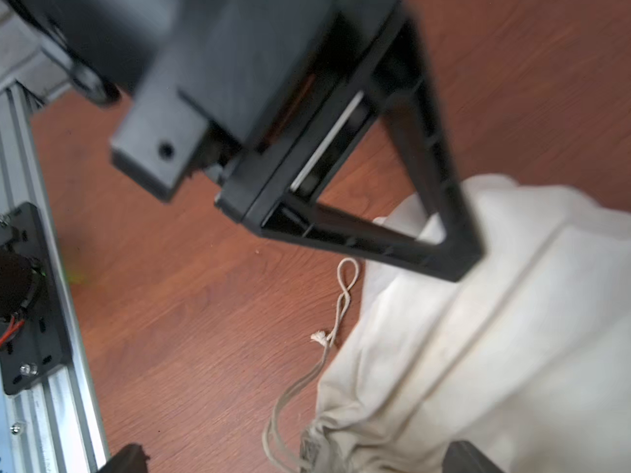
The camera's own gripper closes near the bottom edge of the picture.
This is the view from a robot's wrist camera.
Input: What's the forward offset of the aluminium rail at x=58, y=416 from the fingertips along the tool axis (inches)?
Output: 6
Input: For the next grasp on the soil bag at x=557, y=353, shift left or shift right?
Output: right
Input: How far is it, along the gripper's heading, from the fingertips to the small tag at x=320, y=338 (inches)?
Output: 6
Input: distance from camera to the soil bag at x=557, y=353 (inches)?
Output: 5
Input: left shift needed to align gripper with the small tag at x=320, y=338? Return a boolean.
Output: False
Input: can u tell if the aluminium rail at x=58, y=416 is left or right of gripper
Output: left
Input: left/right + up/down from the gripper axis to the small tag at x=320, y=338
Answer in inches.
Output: right by 1, then down by 3
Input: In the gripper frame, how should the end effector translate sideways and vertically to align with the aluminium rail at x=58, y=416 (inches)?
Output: left by 9, then down by 6
